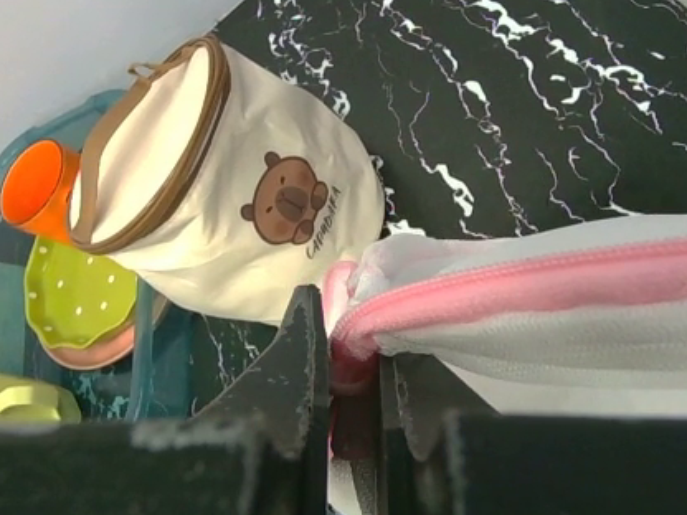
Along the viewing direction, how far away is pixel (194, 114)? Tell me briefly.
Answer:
I'd say 38.9 cm.
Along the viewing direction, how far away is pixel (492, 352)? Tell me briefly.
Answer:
I'd say 11.4 cm.
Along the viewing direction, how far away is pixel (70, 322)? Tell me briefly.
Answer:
I'd say 63.8 cm.
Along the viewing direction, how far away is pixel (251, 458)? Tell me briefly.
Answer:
I'd say 4.2 cm.
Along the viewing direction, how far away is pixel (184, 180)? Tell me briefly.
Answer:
I'd say 38.0 cm.
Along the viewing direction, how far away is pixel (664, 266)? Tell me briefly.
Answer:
I'd say 10.2 cm.
